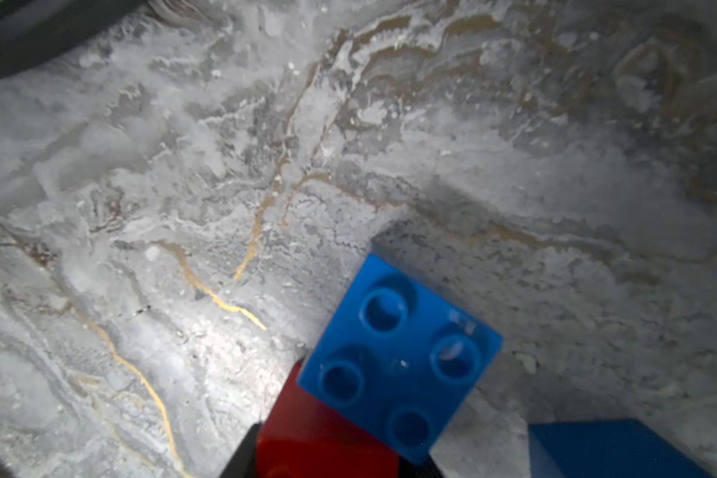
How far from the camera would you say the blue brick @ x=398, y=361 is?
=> around 6.8 centimeters
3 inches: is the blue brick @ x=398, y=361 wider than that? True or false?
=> false
